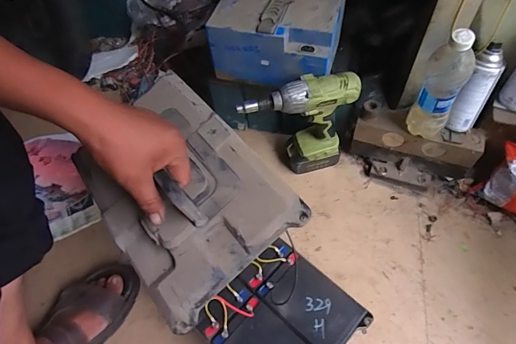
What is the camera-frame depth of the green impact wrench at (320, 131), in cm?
72.1
